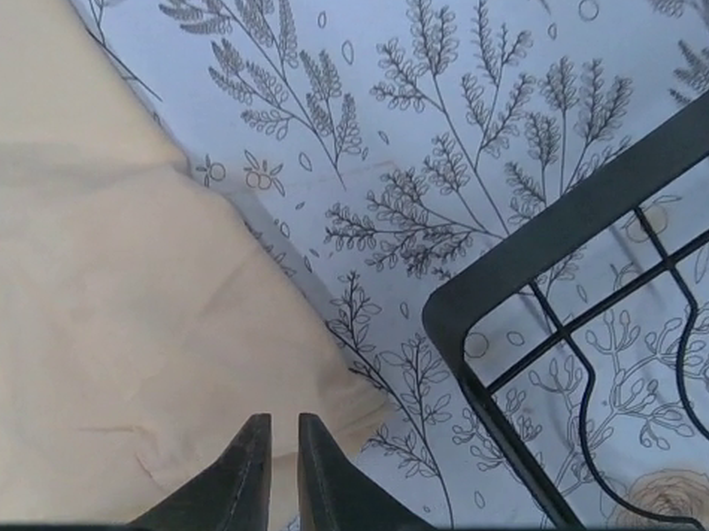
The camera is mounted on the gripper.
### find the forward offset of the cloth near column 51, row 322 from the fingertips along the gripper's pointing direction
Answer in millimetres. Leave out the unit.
59

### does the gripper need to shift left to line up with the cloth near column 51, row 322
yes

